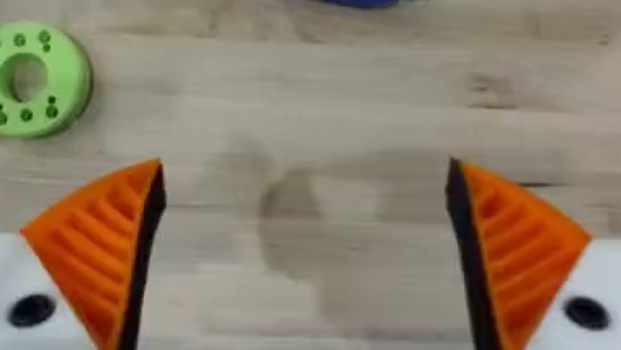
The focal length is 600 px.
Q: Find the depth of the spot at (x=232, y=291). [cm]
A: 46.5 centimetres
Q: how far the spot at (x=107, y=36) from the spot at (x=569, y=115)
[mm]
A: 371 millimetres
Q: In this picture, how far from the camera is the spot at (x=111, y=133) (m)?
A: 0.466 metres
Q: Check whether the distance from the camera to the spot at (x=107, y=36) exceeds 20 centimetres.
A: yes
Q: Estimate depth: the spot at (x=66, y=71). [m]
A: 0.446 metres
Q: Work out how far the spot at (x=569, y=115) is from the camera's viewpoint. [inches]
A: 18.6 inches
